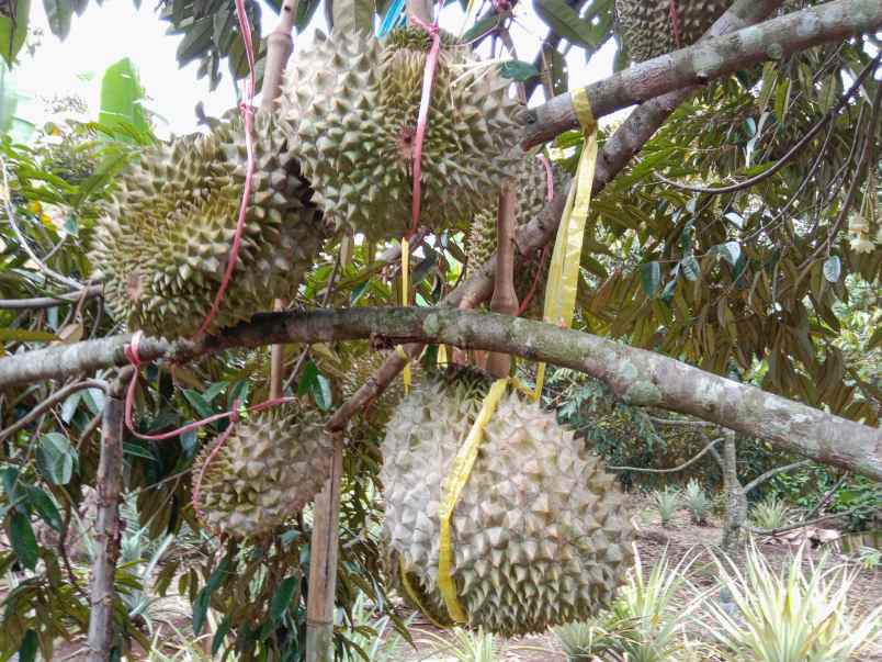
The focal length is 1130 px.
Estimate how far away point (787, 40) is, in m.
0.88
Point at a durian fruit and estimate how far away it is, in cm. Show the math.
Pixel: (504, 509)
Edges: (400, 404), (598, 608)
Size in pixels = sqrt((598 - 400)^2 + (608 - 404)^2) = 284 px
Real size ≈ 22.5 cm
Depth = focal length * real size / size in pixels = 1130 * 22.5 / 284 = 89.5 cm
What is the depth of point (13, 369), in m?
1.11
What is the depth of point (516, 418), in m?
0.91
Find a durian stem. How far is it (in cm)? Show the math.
Pixel: (505, 271)
Edges: (498, 377), (509, 181)
Size in pixels = sqrt((509 - 498)^2 + (377 - 181)^2) = 196 px
Real size ≈ 16.3 cm
Depth = focal length * real size / size in pixels = 1130 * 16.3 / 196 = 94.0 cm
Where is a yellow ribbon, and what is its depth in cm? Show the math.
Pixel: (570, 233)
Edges: (538, 400), (584, 88)
Size in pixels = sqrt((584 - 538)^2 + (400 - 88)^2) = 315 px
Real size ≈ 25.5 cm
Depth = focal length * real size / size in pixels = 1130 * 25.5 / 315 = 91.5 cm
